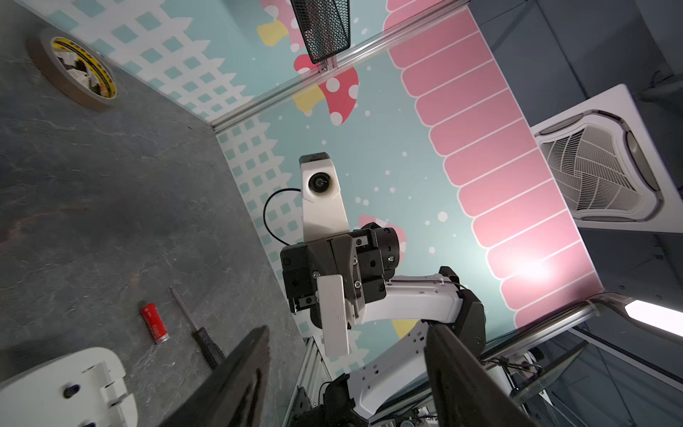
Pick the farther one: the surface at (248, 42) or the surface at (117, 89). surface at (248, 42)
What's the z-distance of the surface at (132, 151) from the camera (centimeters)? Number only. 38.9
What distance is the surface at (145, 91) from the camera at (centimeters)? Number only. 49.2
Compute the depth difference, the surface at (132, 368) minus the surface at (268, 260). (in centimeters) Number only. -46.6
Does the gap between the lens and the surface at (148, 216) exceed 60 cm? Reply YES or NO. NO
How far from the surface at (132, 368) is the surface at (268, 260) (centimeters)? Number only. 46.7
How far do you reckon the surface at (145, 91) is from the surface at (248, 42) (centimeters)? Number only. 25.3
